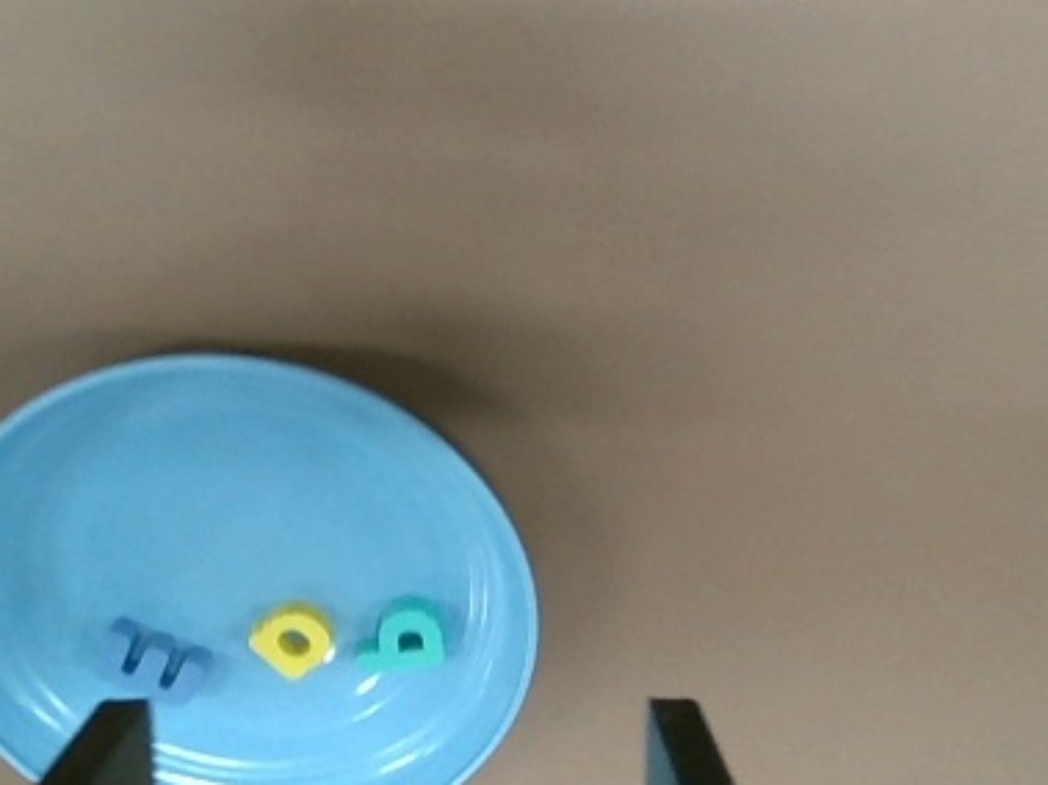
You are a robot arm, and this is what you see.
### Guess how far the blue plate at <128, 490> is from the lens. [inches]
About 13.8 in

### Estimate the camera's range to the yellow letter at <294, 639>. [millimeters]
About 371 mm

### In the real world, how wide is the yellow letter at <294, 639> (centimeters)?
About 2.5 cm

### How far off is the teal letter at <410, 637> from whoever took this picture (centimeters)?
About 37.3 cm

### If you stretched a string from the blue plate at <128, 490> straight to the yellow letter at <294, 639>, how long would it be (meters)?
About 0.078 m

